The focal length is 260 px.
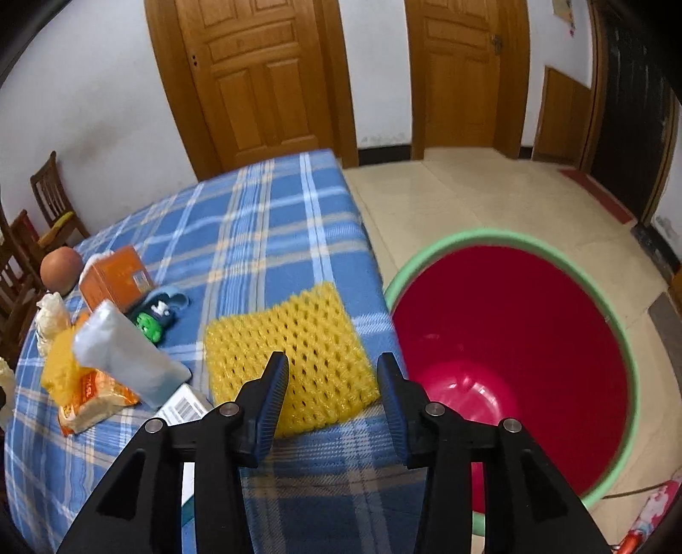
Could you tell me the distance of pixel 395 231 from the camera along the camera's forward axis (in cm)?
107.4

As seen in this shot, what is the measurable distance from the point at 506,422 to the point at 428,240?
1.038 metres

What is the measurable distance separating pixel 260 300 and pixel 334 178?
0.164m

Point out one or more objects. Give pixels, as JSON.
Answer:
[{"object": "orange wrapper", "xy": [91, 402]}]

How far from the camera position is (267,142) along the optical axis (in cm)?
147.1

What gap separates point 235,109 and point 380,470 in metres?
1.786

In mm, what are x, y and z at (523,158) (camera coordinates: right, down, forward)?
(1535, -1088, 1533)

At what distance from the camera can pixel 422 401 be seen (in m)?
0.083

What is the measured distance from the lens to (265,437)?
7.6 centimetres

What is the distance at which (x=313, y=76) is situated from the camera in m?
1.174

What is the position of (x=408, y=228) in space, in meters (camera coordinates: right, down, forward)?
(0.313, -0.269, 1.076)

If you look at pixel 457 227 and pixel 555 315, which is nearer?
pixel 555 315

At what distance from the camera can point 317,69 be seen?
113.8 cm

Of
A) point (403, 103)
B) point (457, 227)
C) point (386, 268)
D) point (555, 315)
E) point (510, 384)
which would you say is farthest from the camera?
point (403, 103)

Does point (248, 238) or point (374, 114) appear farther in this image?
point (374, 114)

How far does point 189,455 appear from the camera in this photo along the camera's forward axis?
0.063 meters

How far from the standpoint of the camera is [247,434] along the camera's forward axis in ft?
0.227

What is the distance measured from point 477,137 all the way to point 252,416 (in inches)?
89.15
